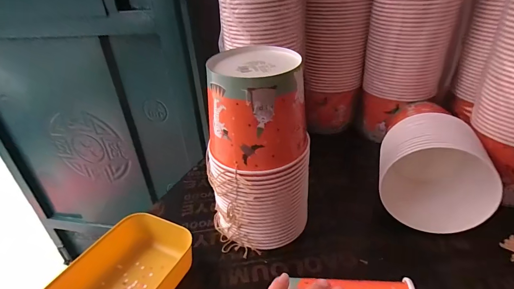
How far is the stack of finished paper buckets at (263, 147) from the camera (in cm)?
45.4
